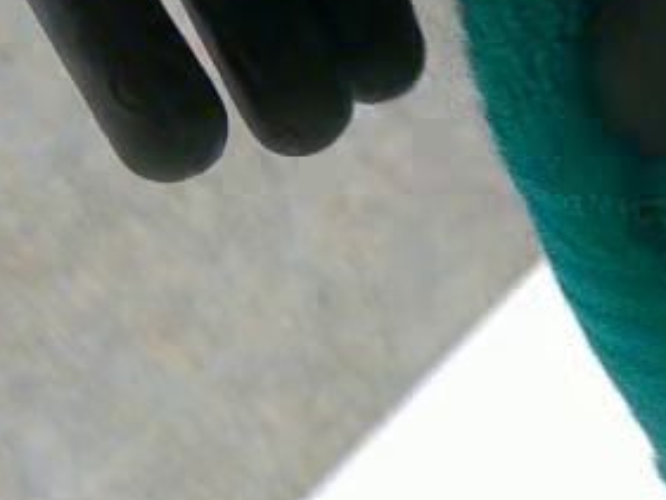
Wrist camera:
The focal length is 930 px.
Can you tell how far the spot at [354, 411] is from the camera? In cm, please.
71.0 cm
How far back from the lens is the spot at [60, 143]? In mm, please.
664 mm
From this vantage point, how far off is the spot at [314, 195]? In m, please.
0.687 m
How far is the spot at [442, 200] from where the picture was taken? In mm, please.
698 mm
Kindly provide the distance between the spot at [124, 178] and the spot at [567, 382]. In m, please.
0.335 m
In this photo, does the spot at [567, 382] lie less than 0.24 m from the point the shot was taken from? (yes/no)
no
